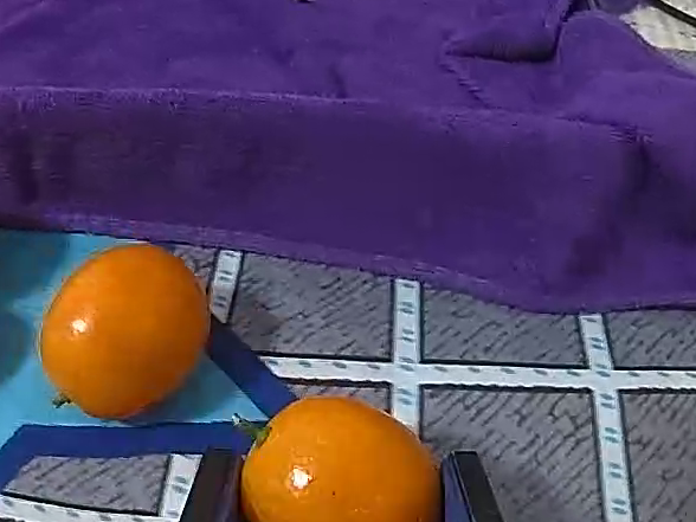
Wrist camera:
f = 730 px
**Is the right half of the image free of the orange at pixel (x=126, y=327)?**
yes

**To push the orange at pixel (x=126, y=327) off the farther of the photo's left and right edges, which side of it do I poke, left or right?**
left

